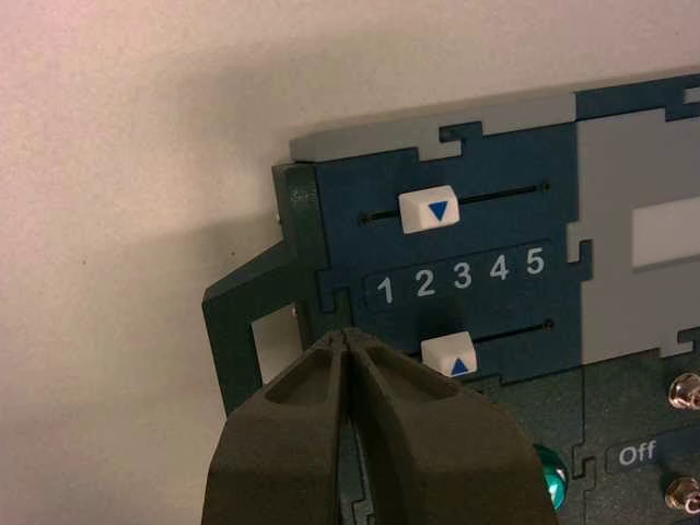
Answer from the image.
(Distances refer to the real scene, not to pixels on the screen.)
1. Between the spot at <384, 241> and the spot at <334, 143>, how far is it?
Taking depth into account, the spot at <334, 143> and the spot at <384, 241> are 1.5in apart.
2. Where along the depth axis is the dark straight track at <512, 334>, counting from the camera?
The range from the camera to the dark straight track at <512, 334> is 7.7in.
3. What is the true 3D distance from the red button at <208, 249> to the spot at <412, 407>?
No red button in view, so I can't say.
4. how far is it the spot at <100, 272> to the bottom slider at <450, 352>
From the spot at <100, 272> to the bottom slider at <450, 352> it is 7.0in.
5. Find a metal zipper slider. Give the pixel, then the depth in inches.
This image doesn't seem to have a metal zipper slider in it.
